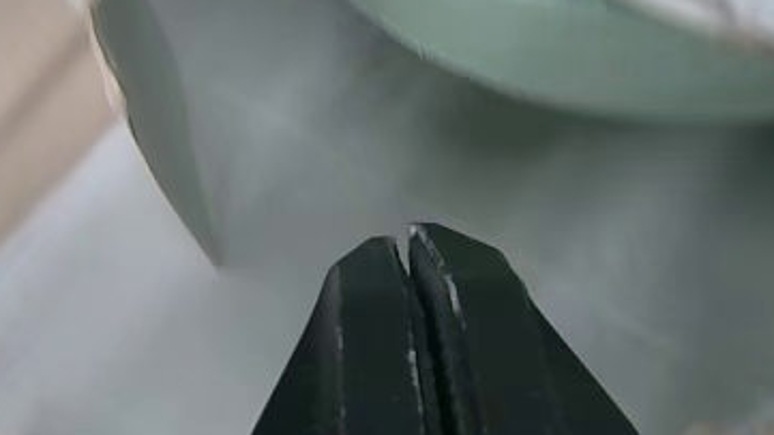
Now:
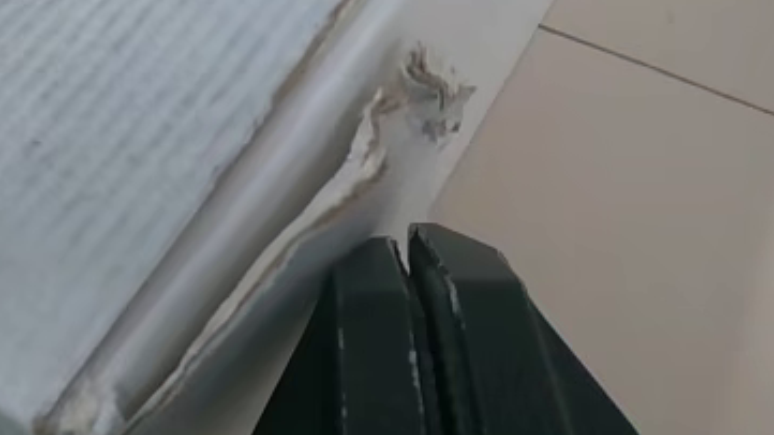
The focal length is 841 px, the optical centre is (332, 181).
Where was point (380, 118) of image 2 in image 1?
out of view
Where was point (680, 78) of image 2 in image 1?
out of view
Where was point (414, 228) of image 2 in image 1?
on the gripper
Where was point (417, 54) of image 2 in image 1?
out of view
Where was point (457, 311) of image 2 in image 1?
on the gripper
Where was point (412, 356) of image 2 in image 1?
on the gripper
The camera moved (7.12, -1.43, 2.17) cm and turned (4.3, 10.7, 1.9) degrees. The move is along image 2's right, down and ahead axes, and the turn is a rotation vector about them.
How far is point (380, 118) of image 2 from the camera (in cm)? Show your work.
Match in image 1: out of view, so can't triangulate
Depth ≈ 8.8 cm
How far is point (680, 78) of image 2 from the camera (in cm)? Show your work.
Match in image 1: out of view, so can't triangulate
Depth ≈ 18.3 cm
